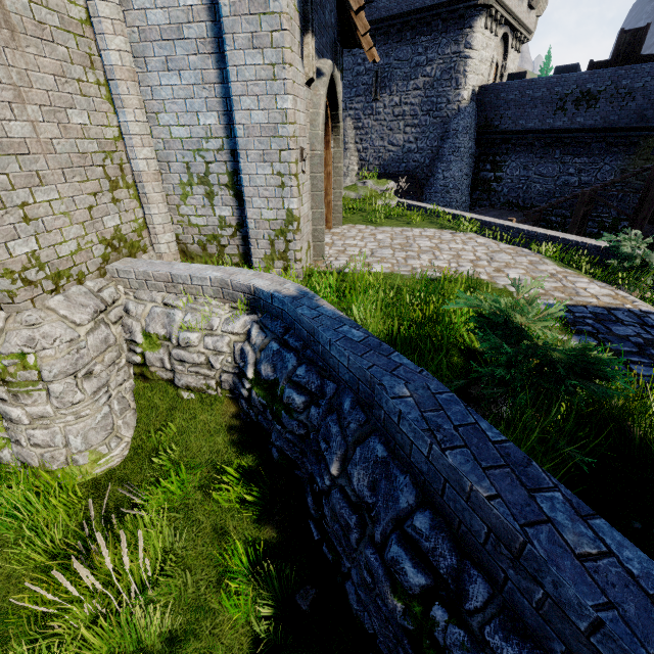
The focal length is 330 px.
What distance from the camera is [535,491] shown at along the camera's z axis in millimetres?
1902

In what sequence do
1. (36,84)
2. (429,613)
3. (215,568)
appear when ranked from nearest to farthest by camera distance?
1. (429,613)
2. (215,568)
3. (36,84)

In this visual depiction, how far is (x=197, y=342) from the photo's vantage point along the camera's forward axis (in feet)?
16.0

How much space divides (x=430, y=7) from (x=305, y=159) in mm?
21795

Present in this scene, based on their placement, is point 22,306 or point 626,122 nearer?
point 22,306

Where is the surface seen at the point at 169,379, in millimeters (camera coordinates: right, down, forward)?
(-2589, 863, 5363)

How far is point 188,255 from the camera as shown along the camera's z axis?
685cm

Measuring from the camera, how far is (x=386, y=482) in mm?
2621

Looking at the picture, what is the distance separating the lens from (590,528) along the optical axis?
5.62ft

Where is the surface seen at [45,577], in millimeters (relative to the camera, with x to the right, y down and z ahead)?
(-3282, 2925, 3812)

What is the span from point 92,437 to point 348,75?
28678 mm

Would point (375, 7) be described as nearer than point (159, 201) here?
No

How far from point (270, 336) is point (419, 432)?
2.60 metres

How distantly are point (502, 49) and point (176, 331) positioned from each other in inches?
1187

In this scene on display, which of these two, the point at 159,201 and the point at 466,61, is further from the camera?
the point at 466,61

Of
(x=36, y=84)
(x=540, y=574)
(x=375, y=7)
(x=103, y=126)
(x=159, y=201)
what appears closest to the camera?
(x=540, y=574)

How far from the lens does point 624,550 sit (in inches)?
63.9

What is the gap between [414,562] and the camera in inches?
87.7

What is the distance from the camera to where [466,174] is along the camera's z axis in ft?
72.5

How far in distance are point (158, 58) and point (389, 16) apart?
22.9 meters

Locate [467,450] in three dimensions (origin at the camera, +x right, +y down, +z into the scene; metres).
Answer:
(0.93, 0.81, 2.16)

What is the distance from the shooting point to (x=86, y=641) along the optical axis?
332 cm

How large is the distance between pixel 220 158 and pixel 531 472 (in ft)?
20.6
